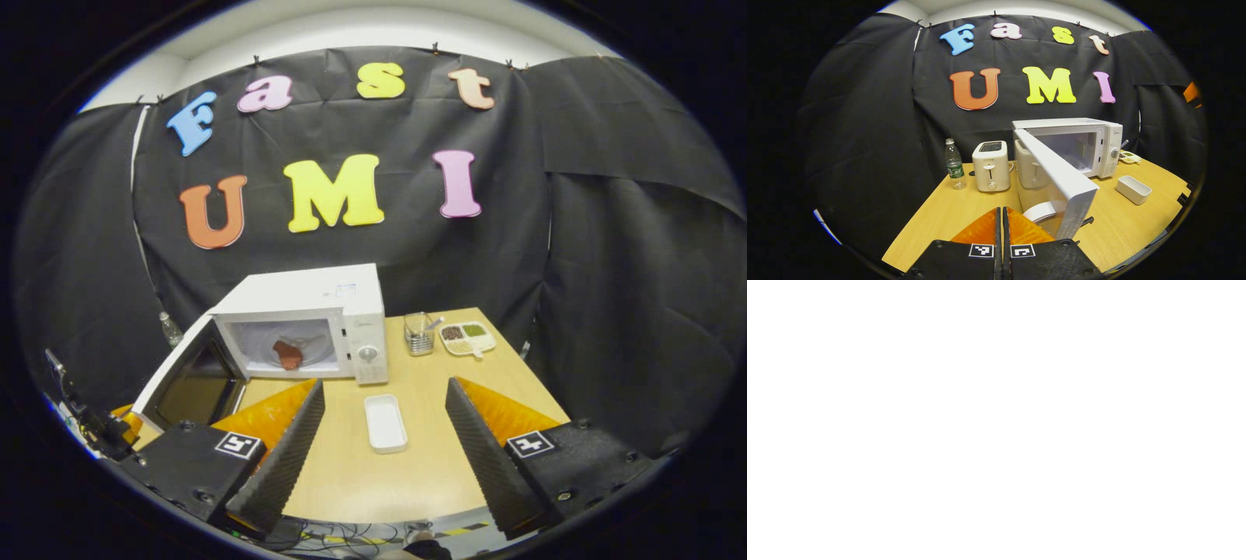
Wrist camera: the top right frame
ok so the spot at 1027,42 and the toaster @ 990,166, which one is further away from the camera in this shot
(A) the toaster @ 990,166
(B) the spot at 1027,42
-> (B) the spot at 1027,42
Is the spot at 1098,171 nearer than 80 centimeters to the camera or not?
(A) Yes
(B) No
-> (A) Yes
what is distance of the spot at 975,199 to the camera
(A) 23.6 centimeters
(B) 41.1 centimeters
-> (B) 41.1 centimeters
the depth at the spot at 1101,104?
(A) 36.9 centimeters
(B) 160.4 centimeters
(C) 76.9 centimeters
(D) 334.4 centimeters
-> (C) 76.9 centimeters
Find the depth of the spot at 989,66.
(A) 754.7 centimeters
(B) 161.2 centimeters
(C) 348.8 centimeters
(D) 74.5 centimeters
-> (D) 74.5 centimeters
The spot at 954,219 vs the spot at 936,59, which is nearer the lens?
(A) the spot at 954,219
(B) the spot at 936,59
-> (A) the spot at 954,219
